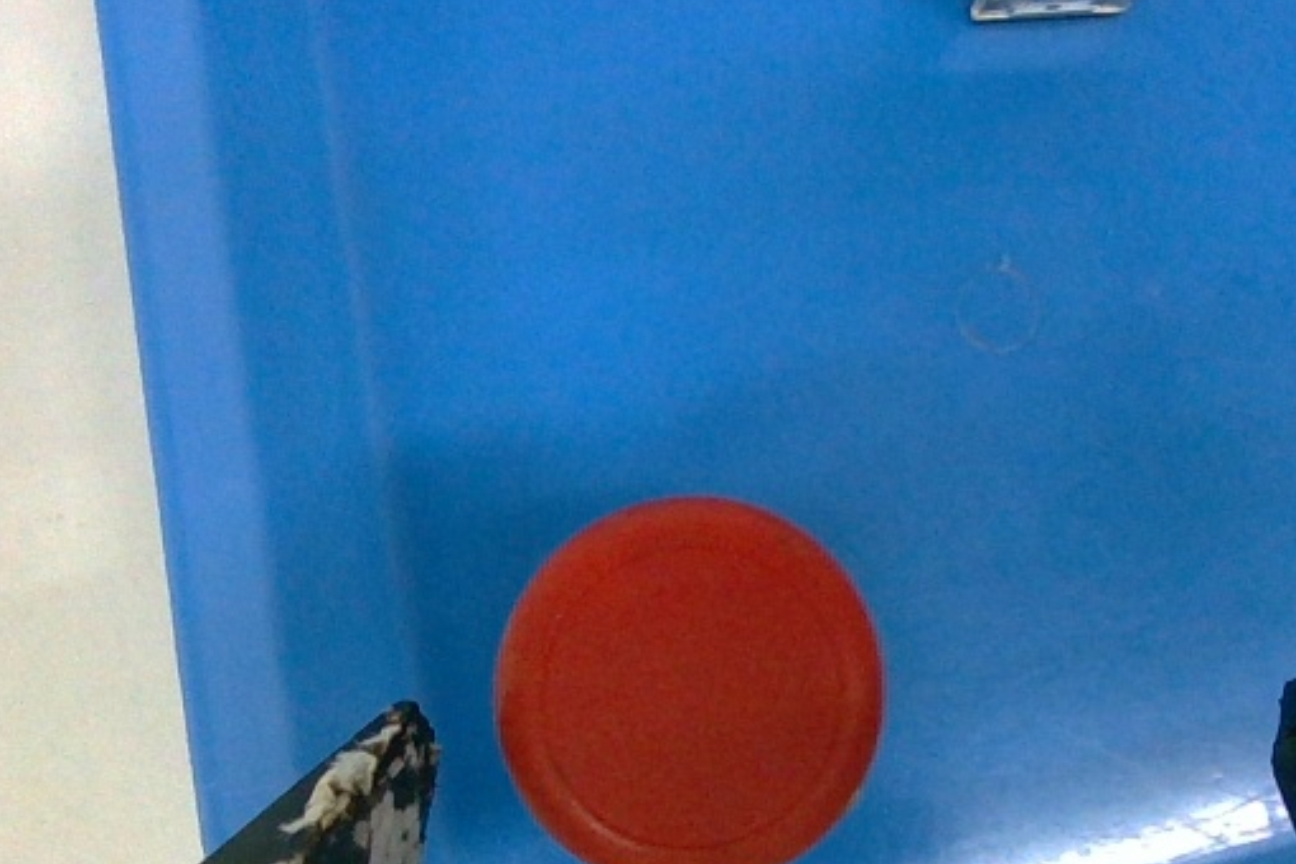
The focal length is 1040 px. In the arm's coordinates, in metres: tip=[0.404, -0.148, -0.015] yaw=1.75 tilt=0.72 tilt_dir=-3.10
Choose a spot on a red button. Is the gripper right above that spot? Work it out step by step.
Red button: pixel (692, 692)
Spot straight below the gripper: (866, 737)
Error right in the image ~ -0.017 m
Error up in the image ~ 0.005 m
Image right, in the arm's axes = (cos(yaw), sin(yaw)) = (cos(1.75), sin(1.75)) = (-0.178, 0.984)
Image up, in the arm's axes = (-sin(yaw), cos(yaw)) = (-0.984, -0.178)
Move = error right * image right + error up * image up = -0.017 * (-0.178, 0.984) + 0.005 * (-0.984, -0.178) = (-0.002, -0.018) m
Goal = tip + move = (0.404, -0.148) + (-0.002, -0.018) = (0.402, -0.166) m
Length of the move = sqrt((-0.002)**2 + (-0.018)**2) = 0.018 m
Lined up (within 0.02 m)? 0.018 < 0.02, so yes
